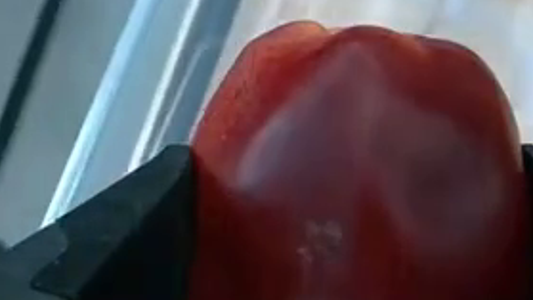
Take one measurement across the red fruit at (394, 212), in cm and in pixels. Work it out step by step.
Actual size ~ 5.1 cm
Opposite edges: (199, 212), (530, 212)
Size in pixels = 530 - 199 = 331 px
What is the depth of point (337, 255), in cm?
8.8
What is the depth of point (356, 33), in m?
0.101
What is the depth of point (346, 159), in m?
0.090
